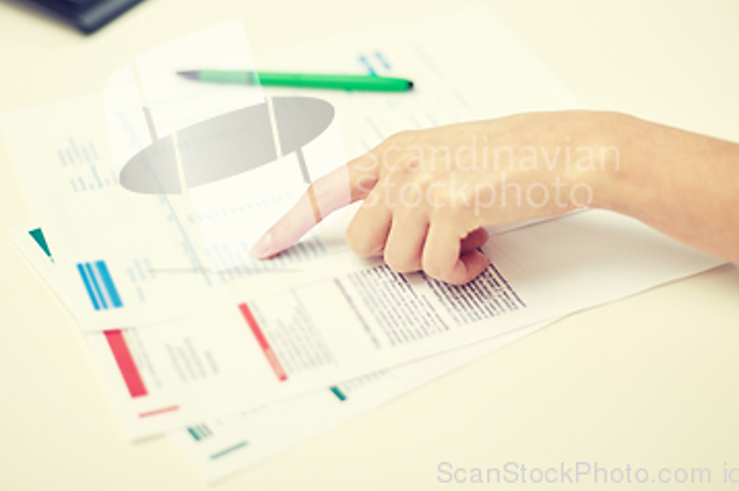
Prompt: How far into the scene is the stack of paper at (x=312, y=296), counting from the camera?
Response: ~569 mm

Prompt: Please compare the surface at (x=407, y=29) and the surface at (x=676, y=271) and say which is nearer to the camera.
Response: the surface at (x=676, y=271)

Prompt: Find the depth of the paper document at (x=164, y=225).
Response: ~595 mm

Prompt: Would you say the surface at (x=409, y=289) lies more than 1000 mm from where the camera is? Answer yes or no.
Response: no

Prompt: I want to know how far the surface at (x=607, y=9) is from the camera.
Response: ~752 mm

